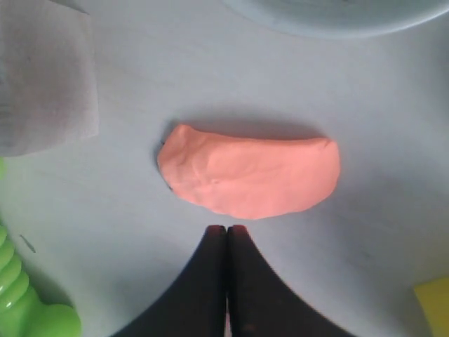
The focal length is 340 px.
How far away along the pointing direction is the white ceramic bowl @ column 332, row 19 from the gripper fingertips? 0.021 metres along the approach axis.
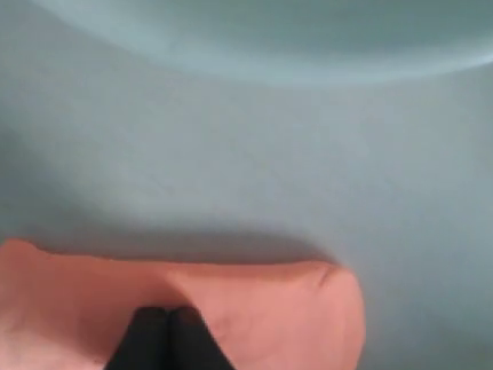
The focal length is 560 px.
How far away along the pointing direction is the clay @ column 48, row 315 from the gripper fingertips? 0.009 metres along the approach axis.
